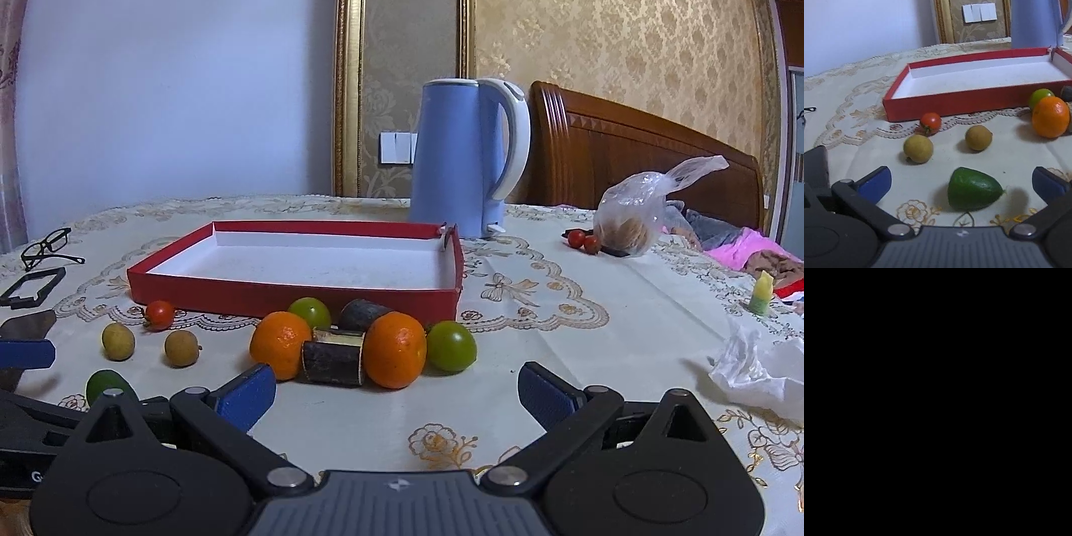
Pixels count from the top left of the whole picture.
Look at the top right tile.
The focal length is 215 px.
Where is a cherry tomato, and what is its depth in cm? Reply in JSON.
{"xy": [931, 122], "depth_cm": 24.3}
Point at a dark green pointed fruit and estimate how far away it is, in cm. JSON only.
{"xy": [974, 189], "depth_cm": 14.0}
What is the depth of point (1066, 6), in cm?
103.3
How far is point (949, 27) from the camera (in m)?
0.948
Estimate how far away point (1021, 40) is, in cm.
52.7
